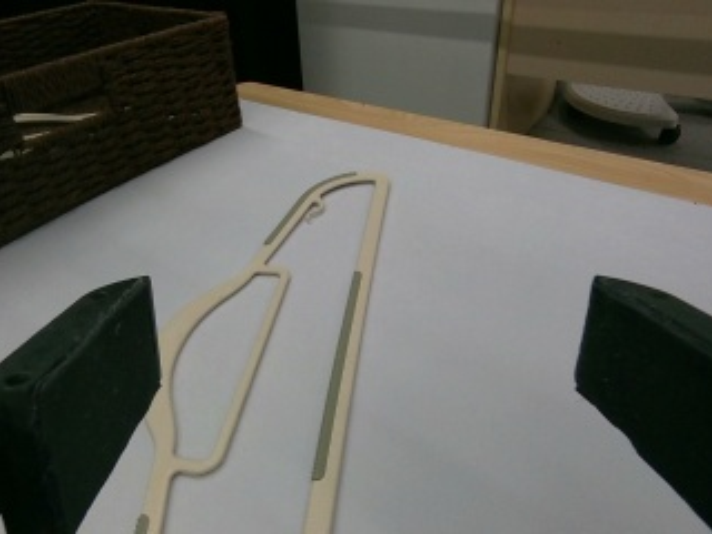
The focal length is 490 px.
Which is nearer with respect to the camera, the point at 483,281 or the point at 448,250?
the point at 483,281

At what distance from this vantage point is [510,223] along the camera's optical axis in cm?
37.0

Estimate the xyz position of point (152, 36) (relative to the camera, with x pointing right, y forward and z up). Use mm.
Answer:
(-185, 426, 210)

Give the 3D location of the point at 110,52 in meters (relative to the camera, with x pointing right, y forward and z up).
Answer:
(-0.212, 0.402, 0.186)

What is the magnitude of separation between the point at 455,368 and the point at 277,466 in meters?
0.11

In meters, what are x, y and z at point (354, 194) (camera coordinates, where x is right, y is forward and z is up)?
(-0.002, 0.416, 0.062)

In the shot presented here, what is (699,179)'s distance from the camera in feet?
1.44

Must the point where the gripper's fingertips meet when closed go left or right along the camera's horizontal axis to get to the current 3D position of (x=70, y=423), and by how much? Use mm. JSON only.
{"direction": "left", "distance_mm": 41}

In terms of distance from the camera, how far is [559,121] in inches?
74.83

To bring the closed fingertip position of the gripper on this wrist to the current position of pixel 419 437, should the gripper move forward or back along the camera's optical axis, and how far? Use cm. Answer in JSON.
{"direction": "forward", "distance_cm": 12.5}

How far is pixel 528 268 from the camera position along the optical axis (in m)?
0.33

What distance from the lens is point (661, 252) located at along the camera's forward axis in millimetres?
334

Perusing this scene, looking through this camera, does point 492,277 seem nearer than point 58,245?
Yes

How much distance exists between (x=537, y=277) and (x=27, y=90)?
1.324 ft

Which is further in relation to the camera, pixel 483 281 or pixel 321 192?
pixel 321 192

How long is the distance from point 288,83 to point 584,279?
4.972ft

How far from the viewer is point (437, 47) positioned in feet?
4.91

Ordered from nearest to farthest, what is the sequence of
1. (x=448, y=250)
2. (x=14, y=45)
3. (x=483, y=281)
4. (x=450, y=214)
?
1. (x=483, y=281)
2. (x=448, y=250)
3. (x=450, y=214)
4. (x=14, y=45)

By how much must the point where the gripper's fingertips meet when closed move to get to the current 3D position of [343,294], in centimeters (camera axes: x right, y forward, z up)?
(-1.0, 20.7, -1.2)

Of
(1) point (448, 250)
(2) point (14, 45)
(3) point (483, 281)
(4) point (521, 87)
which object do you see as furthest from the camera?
(4) point (521, 87)

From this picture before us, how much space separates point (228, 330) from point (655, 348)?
0.26 metres

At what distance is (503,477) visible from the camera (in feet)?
0.72

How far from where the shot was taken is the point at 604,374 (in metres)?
0.10

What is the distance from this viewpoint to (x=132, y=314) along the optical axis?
0.08 metres

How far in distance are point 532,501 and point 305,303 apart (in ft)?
0.55

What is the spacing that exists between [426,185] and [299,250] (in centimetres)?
13.1

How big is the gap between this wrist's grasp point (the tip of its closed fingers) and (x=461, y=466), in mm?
149
